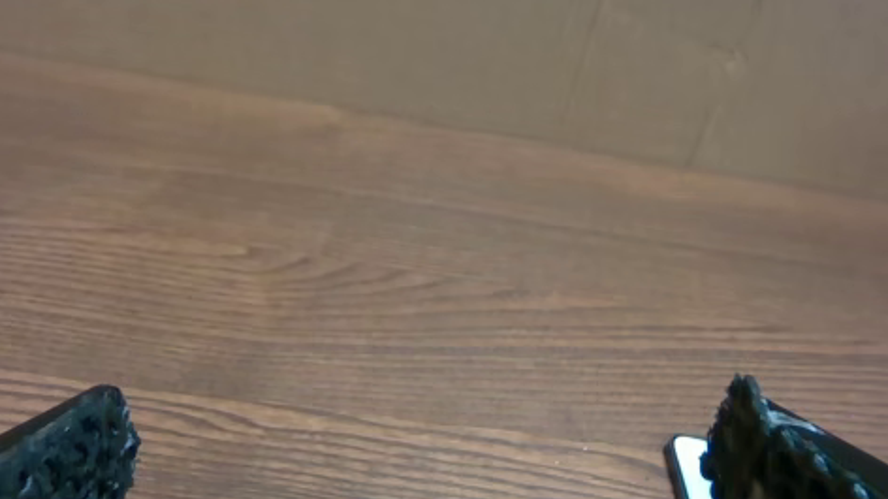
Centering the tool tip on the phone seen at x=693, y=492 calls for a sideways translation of 0.122 m to the right.
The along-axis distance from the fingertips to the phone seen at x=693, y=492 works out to 0.126 m.
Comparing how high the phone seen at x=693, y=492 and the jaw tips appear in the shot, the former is lower.
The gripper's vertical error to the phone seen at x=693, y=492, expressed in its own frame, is 0.173 m down.
